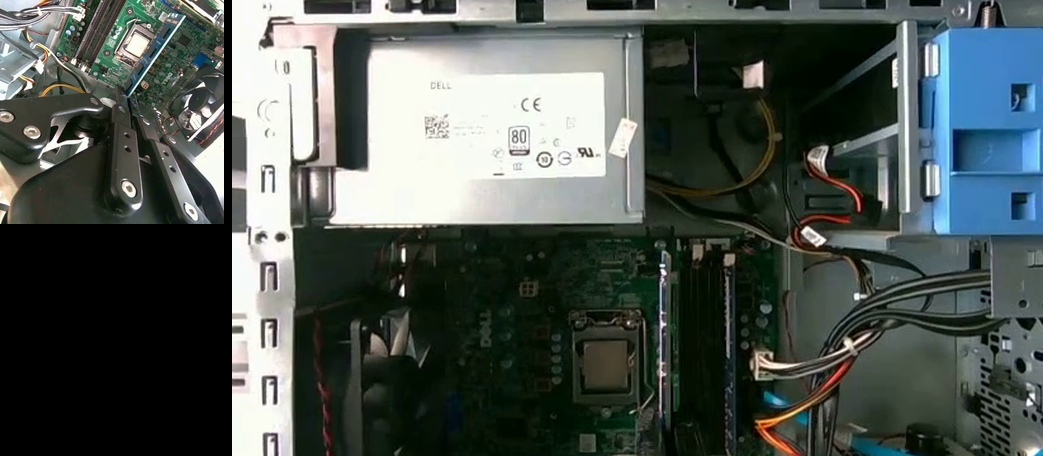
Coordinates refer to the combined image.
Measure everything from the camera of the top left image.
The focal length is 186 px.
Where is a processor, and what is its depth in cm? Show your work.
Pixel: (136, 43)
Endpoints: (131, 54), (142, 36)
Size in the image = sqrt((142 - 131)^2 + (54 - 36)^2) = 21 px
Physical size ≈ 3.4 cm
Depth = focal length * physical size / size in the image = 186 * 3.4 / 21 = 30.1 cm
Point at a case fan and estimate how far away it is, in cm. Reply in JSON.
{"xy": [207, 102], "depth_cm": 24.4}
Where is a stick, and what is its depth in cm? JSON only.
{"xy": [155, 52], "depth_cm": 15.2}
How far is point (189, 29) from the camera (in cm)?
30.4
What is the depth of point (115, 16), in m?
0.292
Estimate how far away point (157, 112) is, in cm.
38.7
